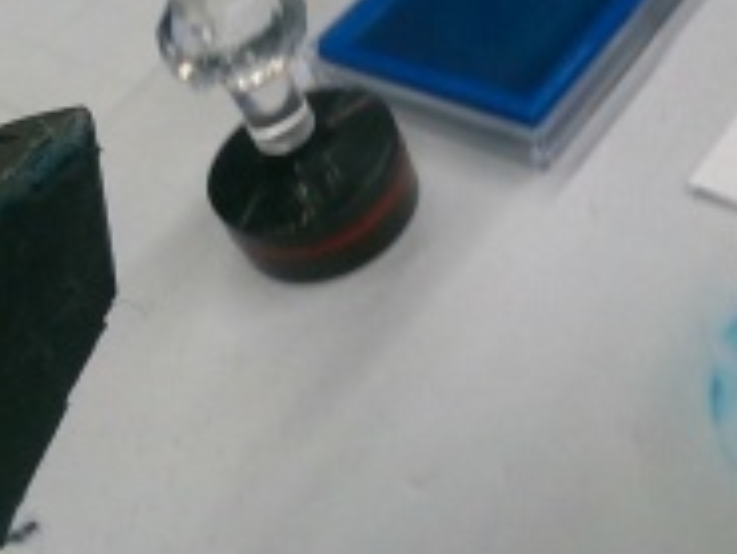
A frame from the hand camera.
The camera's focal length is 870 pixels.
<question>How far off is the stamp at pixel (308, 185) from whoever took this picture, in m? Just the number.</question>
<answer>0.212</answer>
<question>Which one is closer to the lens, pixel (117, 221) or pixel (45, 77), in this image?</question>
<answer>pixel (117, 221)</answer>
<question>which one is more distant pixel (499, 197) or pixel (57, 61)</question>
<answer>pixel (57, 61)</answer>
